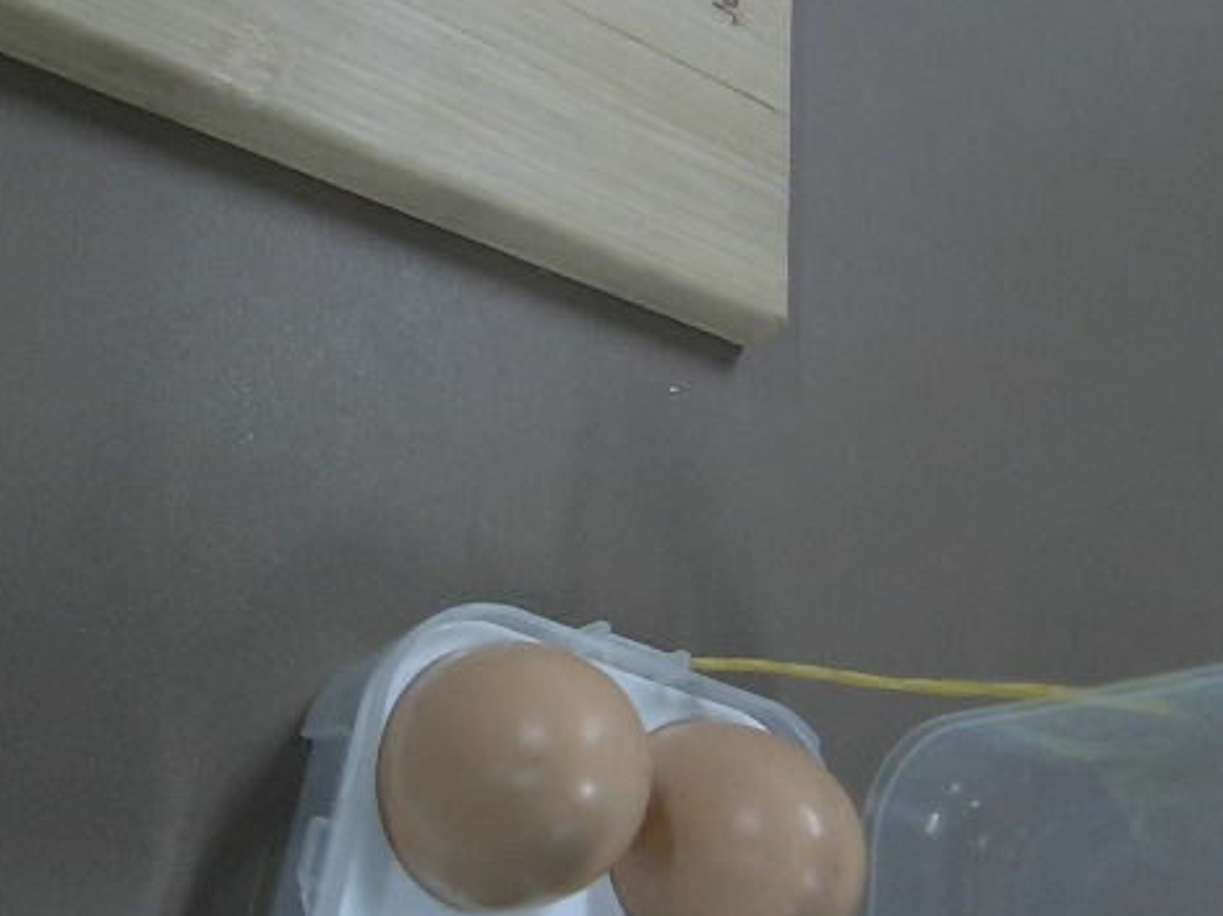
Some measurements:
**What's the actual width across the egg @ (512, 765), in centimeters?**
4.3 cm

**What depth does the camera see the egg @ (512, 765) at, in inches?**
7.2 in

